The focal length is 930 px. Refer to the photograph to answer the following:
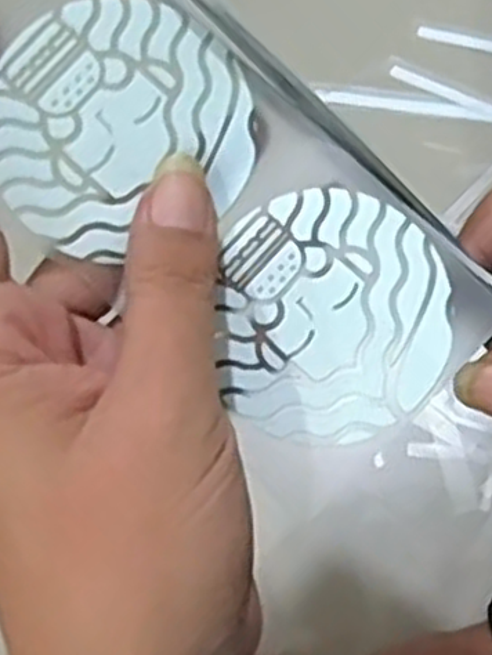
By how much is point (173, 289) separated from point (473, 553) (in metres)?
0.400

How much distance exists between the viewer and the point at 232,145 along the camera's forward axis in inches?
9.89

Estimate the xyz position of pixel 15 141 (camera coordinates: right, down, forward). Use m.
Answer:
(-0.058, -0.047, 0.239)

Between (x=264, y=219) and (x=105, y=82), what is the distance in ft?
0.179

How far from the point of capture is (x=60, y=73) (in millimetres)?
239

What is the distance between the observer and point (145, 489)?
21.4 cm

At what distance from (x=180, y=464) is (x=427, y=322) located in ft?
0.249

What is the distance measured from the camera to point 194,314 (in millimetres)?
233

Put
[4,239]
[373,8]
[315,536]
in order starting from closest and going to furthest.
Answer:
[4,239] < [315,536] < [373,8]

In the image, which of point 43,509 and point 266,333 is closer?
point 43,509

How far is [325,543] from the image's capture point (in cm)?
60.4

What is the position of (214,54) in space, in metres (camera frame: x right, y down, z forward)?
(-0.008, -0.073, 0.244)

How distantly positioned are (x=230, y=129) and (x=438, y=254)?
0.216 ft

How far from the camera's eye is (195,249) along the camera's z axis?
0.239 metres

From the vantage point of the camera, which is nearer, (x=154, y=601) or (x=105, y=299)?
(x=154, y=601)

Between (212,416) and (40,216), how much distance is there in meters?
0.069

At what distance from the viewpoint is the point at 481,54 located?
69.1 centimetres

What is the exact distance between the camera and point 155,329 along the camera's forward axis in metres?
0.229

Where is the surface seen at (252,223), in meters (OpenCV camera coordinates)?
(0.002, -0.029, 0.253)

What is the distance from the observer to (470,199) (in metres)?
0.665

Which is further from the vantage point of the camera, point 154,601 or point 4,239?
point 4,239

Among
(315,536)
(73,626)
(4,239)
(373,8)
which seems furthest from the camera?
(373,8)

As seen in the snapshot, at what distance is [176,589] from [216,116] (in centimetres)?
11.9
